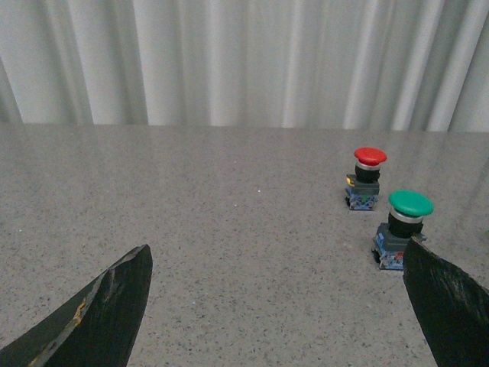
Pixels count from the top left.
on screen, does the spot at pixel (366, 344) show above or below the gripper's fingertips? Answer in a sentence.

The spot at pixel (366, 344) appears below the gripper's fingertips in the image.

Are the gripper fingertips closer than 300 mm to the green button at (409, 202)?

yes

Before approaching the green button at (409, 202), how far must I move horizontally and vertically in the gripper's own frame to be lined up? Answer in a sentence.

It's 139 mm right and 77 mm down in the gripper's frame.

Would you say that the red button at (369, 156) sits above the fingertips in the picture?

Yes.

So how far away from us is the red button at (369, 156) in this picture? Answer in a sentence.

I'd say 365 mm.

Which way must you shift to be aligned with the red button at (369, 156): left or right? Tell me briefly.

Right, I think.

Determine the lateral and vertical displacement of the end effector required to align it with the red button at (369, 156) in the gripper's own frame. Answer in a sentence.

To line the gripper up with the red button at (369, 156) in its own frame, it should move 142 mm right and 80 mm down.

